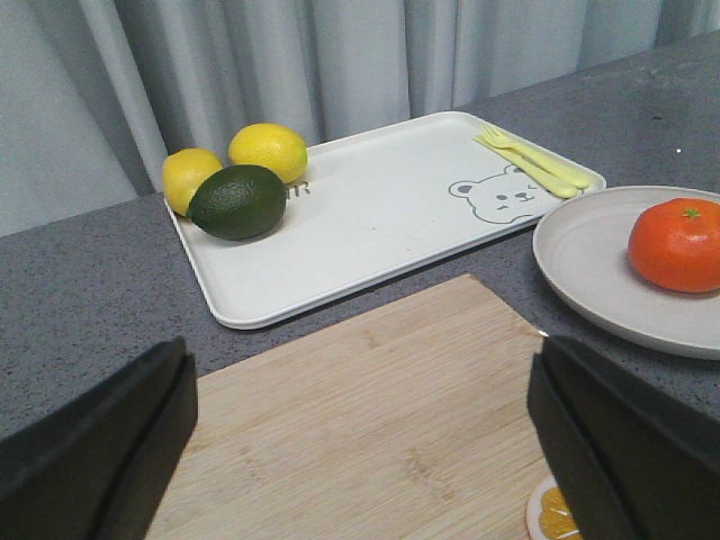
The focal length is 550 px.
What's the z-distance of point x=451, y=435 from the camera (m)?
0.301 metres
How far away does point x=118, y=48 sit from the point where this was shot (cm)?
53.1 centimetres
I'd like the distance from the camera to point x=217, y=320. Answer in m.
0.420 metres
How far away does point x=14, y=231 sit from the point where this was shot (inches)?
22.2 inches
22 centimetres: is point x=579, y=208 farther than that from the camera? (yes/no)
Yes
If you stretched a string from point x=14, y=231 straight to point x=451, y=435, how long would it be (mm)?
491 millimetres
